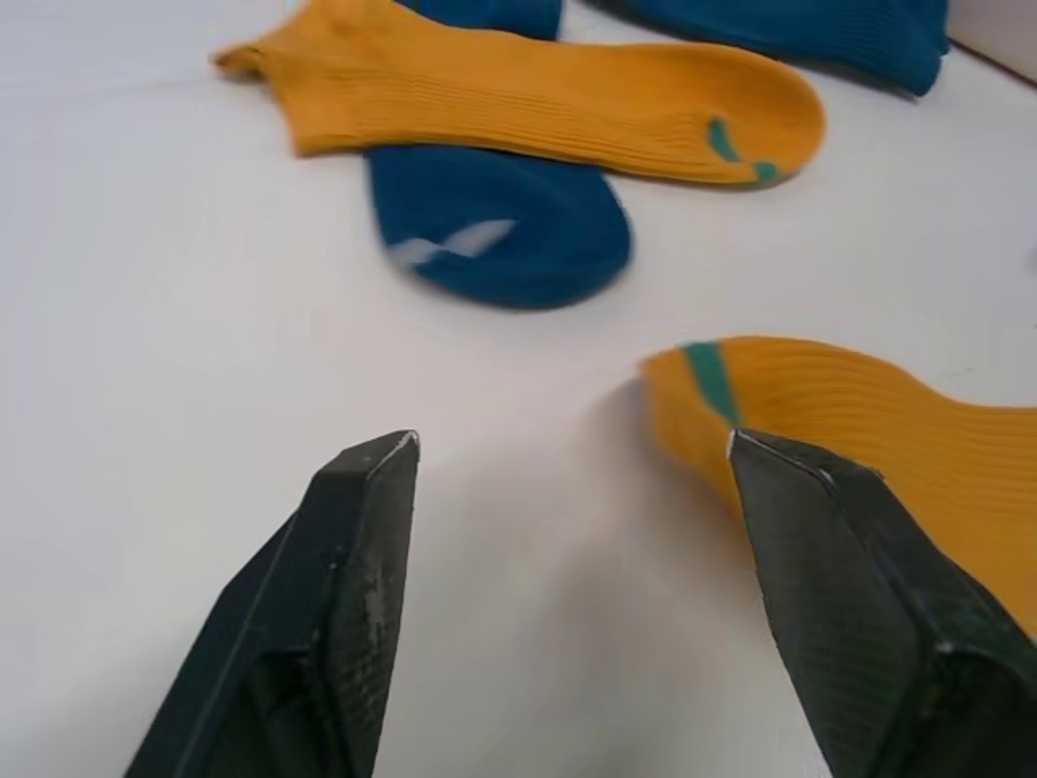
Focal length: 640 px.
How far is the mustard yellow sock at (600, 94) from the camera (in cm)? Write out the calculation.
Actual span ≈ 23.1 cm
Endpoints: (218, 67), (821, 110)
Span in pixels = √((821 - 218)² + (110 - 67)²) = 605 px
Distance = focal length · actual span / span in pixels = 640 · 23.1 / 605 = 24.4 cm
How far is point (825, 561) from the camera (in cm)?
7.0
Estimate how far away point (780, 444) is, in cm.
8.7
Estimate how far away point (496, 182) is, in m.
0.210
